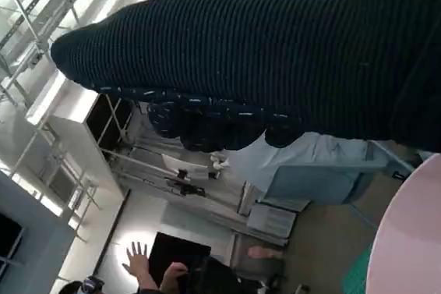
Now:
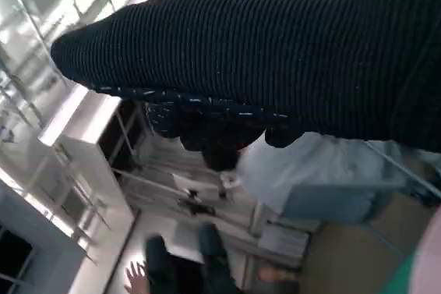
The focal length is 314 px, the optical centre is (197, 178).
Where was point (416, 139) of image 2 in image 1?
on the gripper
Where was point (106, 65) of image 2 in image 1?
on the gripper
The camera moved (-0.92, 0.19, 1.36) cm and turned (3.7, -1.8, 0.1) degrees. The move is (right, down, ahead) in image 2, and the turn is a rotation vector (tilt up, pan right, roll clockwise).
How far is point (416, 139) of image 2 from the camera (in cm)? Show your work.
Same point in image 1: it moves with the camera, so can't triangulate
Depth by eye ~ 6.3 cm
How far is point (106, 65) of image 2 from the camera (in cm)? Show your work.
Same point in image 1: it moves with the camera, so can't triangulate
Depth by eye ~ 7.9 cm
